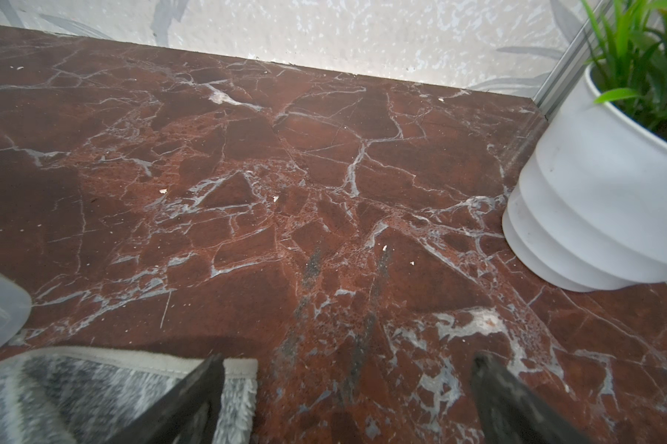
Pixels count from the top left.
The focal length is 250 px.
Relative to my gripper, is the grey cloth at (75,393) on the left or the right?
1. left
2. right
Answer: 1
